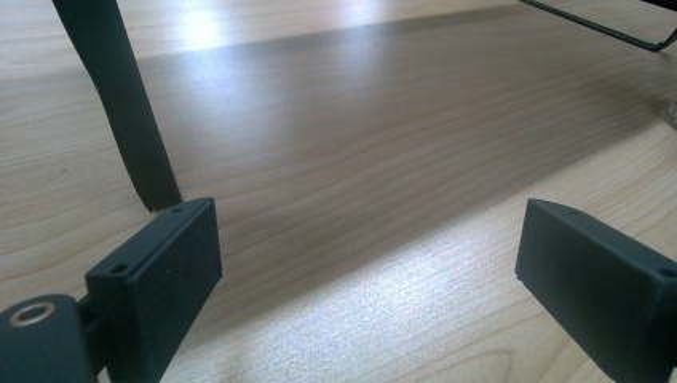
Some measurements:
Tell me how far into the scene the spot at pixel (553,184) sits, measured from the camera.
The camera is 0.190 m from the spot at pixel (553,184).
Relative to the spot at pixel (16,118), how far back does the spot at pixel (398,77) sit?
Just about 0.069 m.
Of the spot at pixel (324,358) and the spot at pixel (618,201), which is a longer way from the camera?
The spot at pixel (618,201) lies farther out.
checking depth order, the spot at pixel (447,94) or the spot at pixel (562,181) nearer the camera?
That's the spot at pixel (562,181).
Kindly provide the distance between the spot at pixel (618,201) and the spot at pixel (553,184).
I'd say 0.033 m.
